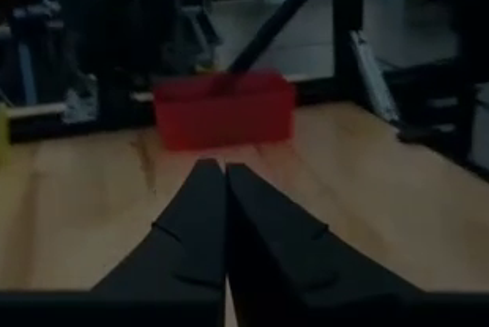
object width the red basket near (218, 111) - 0.175 m.
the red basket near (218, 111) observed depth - 0.645 m.
